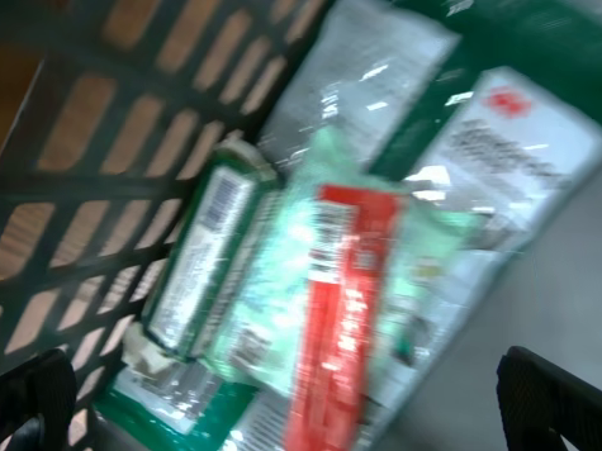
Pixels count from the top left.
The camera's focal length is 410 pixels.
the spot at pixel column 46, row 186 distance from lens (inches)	4.0
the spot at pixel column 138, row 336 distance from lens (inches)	7.4
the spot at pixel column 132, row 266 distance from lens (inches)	6.6
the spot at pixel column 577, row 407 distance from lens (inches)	2.8
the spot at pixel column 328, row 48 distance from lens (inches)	7.0
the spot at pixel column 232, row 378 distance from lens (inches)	7.8
